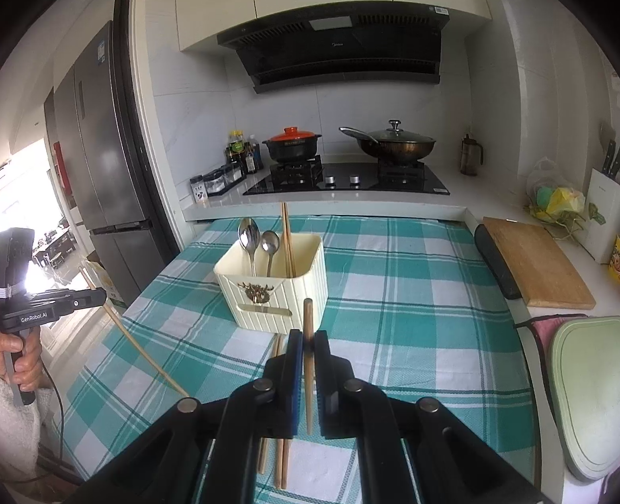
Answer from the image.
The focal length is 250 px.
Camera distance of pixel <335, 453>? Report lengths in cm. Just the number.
22.1
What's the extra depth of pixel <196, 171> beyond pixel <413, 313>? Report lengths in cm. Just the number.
56.2
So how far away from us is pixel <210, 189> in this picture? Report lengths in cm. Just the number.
95.6
